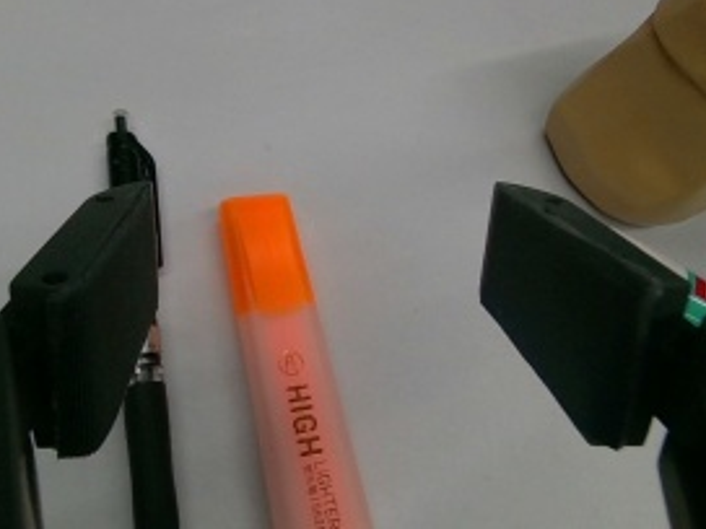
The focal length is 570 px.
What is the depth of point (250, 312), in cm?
16.7
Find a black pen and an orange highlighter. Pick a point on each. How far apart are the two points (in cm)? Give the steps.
Black pen: pixel (131, 159), depth ~ 18.7 cm
Orange highlighter: pixel (310, 470), depth ~ 14.5 cm
Difference across the image ~ 10.2 cm
Depth difference = 18.7 - 14.5 = 4.2 cm
Distance = sqrt(difference across the image**2 + depth difference**2) = sqrt(10.2**2 + 4.2**2) = 11.0 cm
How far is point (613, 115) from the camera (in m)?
0.200
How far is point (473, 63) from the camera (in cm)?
25.2
